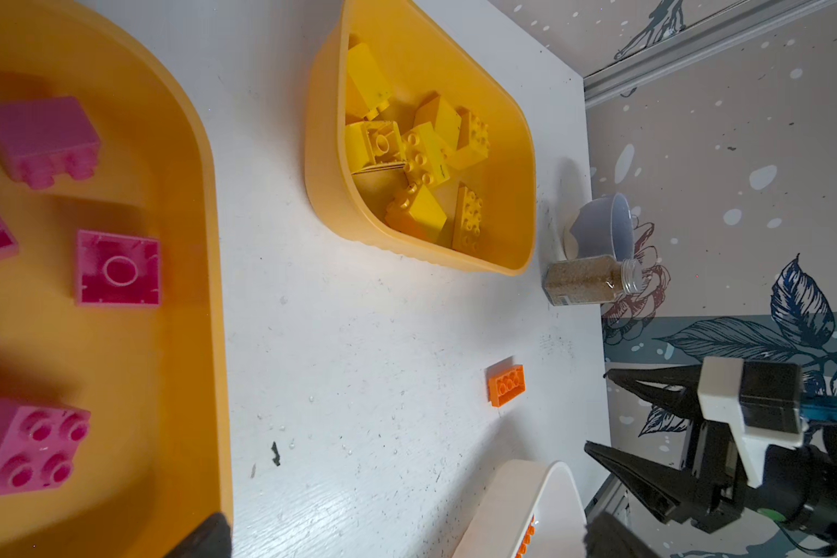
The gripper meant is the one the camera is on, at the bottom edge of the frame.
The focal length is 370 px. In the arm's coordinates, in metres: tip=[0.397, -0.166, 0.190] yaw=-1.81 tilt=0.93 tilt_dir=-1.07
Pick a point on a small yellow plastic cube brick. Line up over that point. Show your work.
Small yellow plastic cube brick: at (368, 91)
Going straight down, the gripper lands at: (238, 456)
Gap right in the picture ≈ 0.091 m
Gap up in the picture ≈ 0.226 m
Picture right, in the arm's axes = (cos(yaw), sin(yaw)) = (cos(-1.81), sin(-1.81)) = (-0.237, -0.972)
Picture up, in the arm's axes = (-sin(yaw), cos(yaw)) = (0.972, -0.237)
Move = gap right × picture right + gap up × picture up = 0.091 × (-0.237, -0.972) + 0.226 × (0.972, -0.237) = (0.198, -0.142) m
Target = tip + move = (0.397, -0.166) + (0.198, -0.142) = (0.595, -0.308) m
Length of the move = √(0.198² + (-0.142)²) = 0.244 m
Already lined up (within 0.02 m)? 0.244 ≥ 0.02, so no
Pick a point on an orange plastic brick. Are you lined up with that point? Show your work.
Orange plastic brick: at (506, 385)
Going straight down, the gripper lands at: (238, 456)
Gap right in the picture ≈ 0.326 m
Gap up in the picture ≈ 0.014 m
Picture right, in the arm's axes = (cos(yaw), sin(yaw)) = (cos(-1.81), sin(-1.81)) = (-0.237, -0.972)
Picture up, in the arm's axes = (-sin(yaw), cos(yaw)) = (0.972, -0.237)
Move = gap right × picture right + gap up × picture up = 0.326 × (-0.237, -0.972) + 0.014 × (0.972, -0.237) = (-0.064, -0.320) m
Target = tip + move = (0.397, -0.166) + (-0.064, -0.320) = (0.333, -0.486) m
Length of the move = √((-0.064)² + (-0.320)²) = 0.326 m
Lined up (within 0.02 m)? 0.326 ≥ 0.02, so no
